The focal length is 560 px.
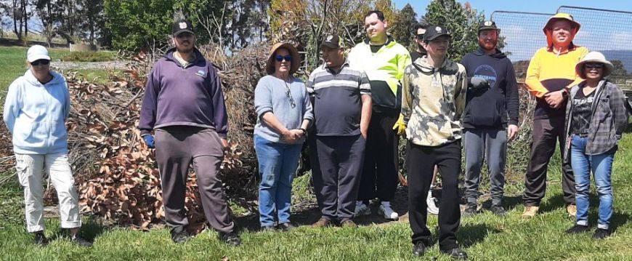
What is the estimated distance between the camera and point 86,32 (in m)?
65.6

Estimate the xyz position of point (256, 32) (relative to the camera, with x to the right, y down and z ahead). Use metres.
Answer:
(-0.85, -1.38, 7.95)

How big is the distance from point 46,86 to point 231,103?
226cm

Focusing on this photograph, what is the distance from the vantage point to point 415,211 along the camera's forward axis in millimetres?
4461

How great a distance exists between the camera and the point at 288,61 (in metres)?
5.27

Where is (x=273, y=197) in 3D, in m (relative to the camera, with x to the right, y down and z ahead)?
(-0.40, 0.63, 5.34)

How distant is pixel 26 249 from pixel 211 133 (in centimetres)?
179

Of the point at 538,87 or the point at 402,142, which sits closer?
the point at 538,87

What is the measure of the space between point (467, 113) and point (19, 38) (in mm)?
67235

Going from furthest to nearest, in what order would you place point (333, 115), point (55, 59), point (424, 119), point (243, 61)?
1. point (55, 59)
2. point (243, 61)
3. point (333, 115)
4. point (424, 119)

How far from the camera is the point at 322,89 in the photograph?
5.35 meters

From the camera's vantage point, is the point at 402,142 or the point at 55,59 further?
the point at 55,59

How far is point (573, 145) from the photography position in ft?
16.2

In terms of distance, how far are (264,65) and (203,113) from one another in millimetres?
2224

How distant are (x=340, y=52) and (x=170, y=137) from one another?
5.73 feet

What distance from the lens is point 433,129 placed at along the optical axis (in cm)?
434

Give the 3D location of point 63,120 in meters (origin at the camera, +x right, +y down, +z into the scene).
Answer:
(-2.21, -0.09, 4.94)

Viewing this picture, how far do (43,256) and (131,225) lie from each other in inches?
46.4

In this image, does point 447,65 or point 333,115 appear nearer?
point 447,65

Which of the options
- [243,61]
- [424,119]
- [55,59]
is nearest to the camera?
[424,119]

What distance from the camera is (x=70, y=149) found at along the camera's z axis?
648 centimetres

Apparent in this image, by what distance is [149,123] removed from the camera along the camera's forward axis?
4.90 metres

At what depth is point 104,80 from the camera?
8.33 meters
